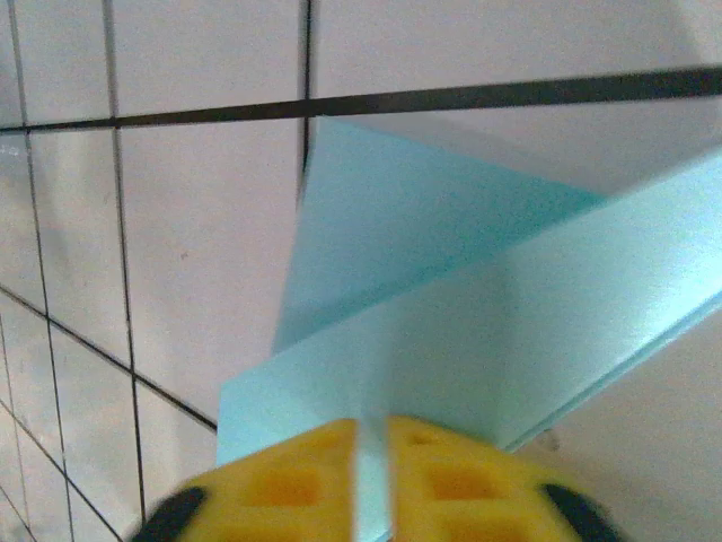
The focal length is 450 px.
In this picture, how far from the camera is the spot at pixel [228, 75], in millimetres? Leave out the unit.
119

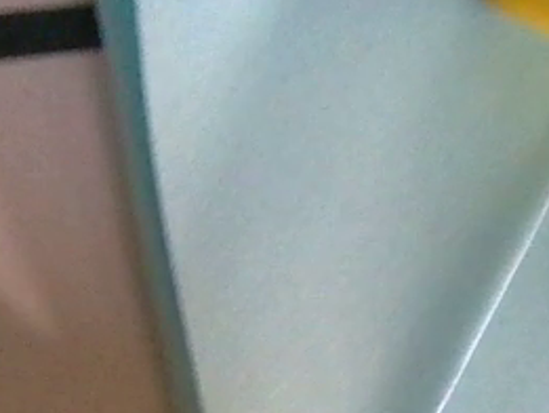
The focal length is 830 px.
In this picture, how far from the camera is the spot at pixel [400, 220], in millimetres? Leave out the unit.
92

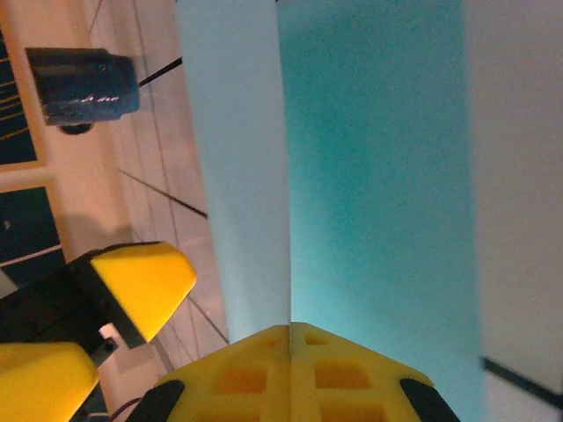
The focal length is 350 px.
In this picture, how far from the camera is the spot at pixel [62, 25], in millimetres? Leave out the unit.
546

